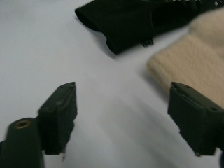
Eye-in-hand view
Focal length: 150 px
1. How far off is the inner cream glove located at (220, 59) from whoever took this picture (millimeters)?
123 millimeters.
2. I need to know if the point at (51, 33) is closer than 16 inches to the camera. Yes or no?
Yes.
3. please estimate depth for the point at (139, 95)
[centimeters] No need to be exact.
Depth: 13 centimeters.
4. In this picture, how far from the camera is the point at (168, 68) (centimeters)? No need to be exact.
About 12 centimeters from the camera.
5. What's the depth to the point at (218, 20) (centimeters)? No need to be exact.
Roughly 13 centimeters.
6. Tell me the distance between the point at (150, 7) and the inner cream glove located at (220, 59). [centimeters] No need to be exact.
About 9 centimeters apart.
